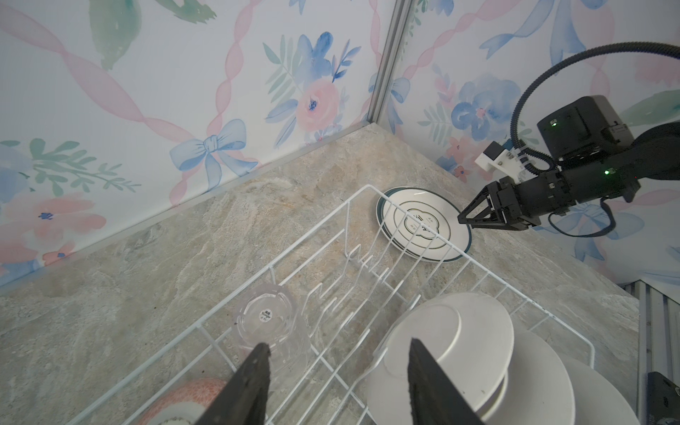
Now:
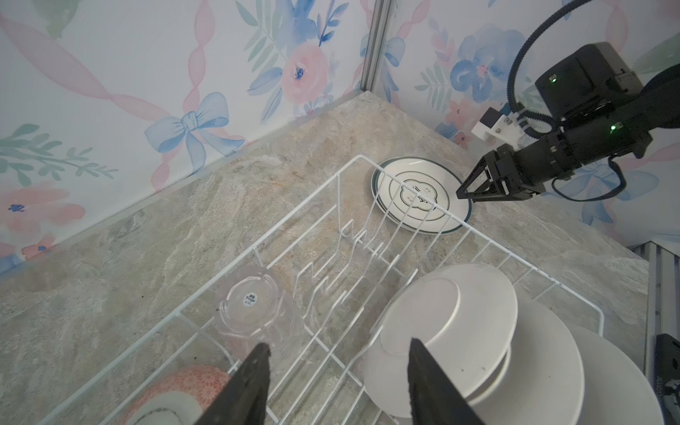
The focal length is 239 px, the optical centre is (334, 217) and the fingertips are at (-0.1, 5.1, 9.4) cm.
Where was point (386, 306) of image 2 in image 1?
[389, 329]
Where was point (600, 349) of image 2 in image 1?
[590, 380]
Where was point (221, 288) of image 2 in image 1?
[237, 303]
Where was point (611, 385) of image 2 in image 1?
[600, 414]
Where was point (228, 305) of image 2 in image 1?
[245, 320]
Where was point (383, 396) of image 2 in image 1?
[385, 415]
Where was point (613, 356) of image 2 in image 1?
[603, 387]
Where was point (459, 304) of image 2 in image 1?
[460, 330]
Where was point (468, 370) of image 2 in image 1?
[469, 393]
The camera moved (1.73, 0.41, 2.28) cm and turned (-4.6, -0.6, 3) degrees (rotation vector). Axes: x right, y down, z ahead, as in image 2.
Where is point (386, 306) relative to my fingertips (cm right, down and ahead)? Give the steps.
Same point in image 1: (389, 329)
Lens distortion: small
With the camera's turn undone = (389, 329) rotated by (4.6, 0.6, -3) degrees = (395, 304)
Parallax in x = 395 - 386 = 9 px, too small to triangulate
Depth by eye ≈ 34.2 cm
Right of the camera ≈ 7.5 cm
Down from the camera ≈ 11.8 cm
Offset = (right, down, depth) - fingertips = (7.5, 11.8, 34.2) - (-0.1, 5.1, 9.4) = (7.6, 6.7, 24.8) cm
Between the fingers? no
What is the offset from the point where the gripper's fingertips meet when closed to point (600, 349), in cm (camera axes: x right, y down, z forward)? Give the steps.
Same point in image 1: (590, 380)
Lens distortion: small
With the camera's turn undone = (590, 380) rotated by (4.6, 0.6, -3) degrees = (591, 342)
Parallax in x = 591 - 600 = -9 px, too small to triangulate
Depth by eye ≈ 19.4 cm
Right of the camera ≈ 21.7 cm
Down from the camera ≈ 10.0 cm
Offset = (right, down, depth) - fingertips = (21.7, 10.0, 19.4) - (-0.1, 5.1, 9.4) = (21.8, 4.9, 10.0) cm
Between the fingers? no
